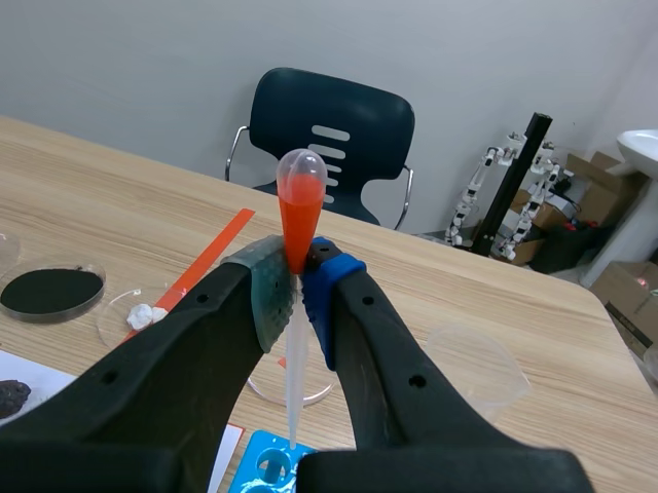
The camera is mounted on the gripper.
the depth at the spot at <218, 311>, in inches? 3.2 inches
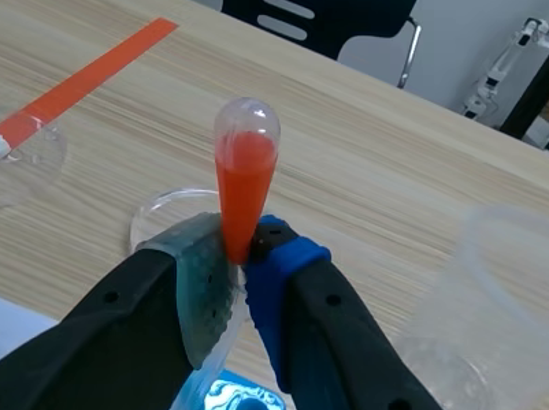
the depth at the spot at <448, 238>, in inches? 14.3 inches
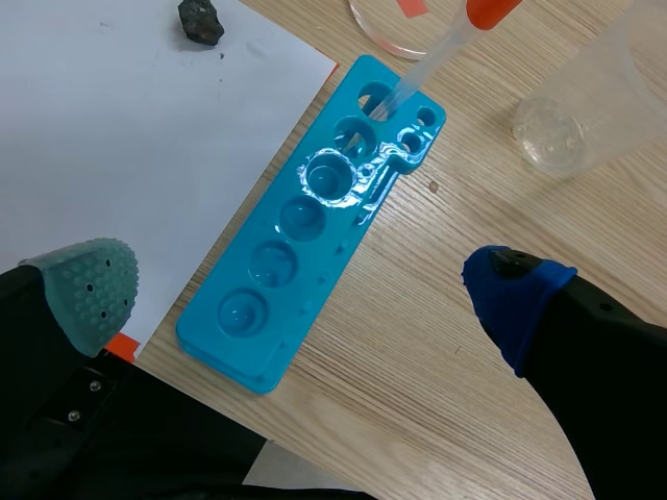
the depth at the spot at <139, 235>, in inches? 8.4 inches
